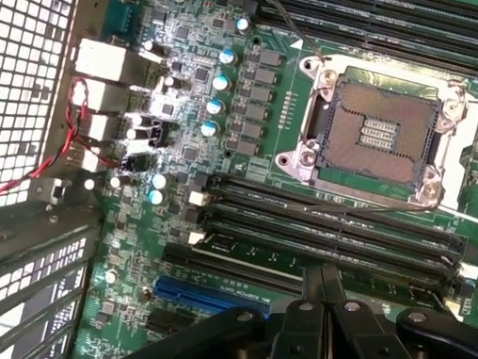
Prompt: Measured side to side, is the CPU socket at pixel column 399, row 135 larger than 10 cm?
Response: no

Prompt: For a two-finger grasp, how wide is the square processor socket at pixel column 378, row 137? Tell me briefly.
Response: Maybe 5.8 cm.

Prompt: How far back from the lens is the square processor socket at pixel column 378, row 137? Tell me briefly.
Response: Depth: 20.9 cm.

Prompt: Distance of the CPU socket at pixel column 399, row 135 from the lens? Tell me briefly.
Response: The camera is 20.7 cm from the CPU socket at pixel column 399, row 135.

